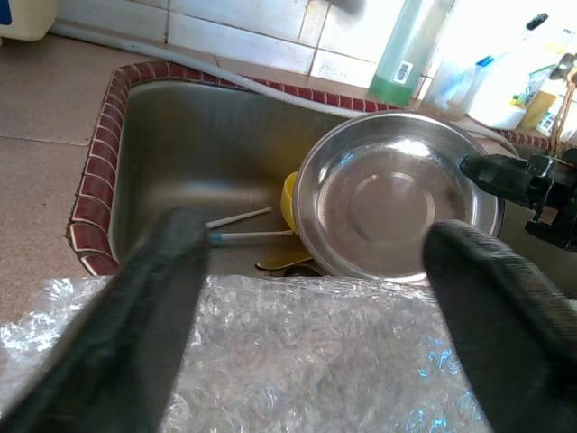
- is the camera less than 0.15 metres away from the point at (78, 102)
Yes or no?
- No
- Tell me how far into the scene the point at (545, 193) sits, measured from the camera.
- 0.278 metres
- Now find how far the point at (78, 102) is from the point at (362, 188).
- 0.242 metres
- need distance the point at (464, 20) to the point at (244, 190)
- 0.418 metres
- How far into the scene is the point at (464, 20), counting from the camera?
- 0.533 metres
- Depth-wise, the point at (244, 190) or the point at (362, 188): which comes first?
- The point at (362, 188)
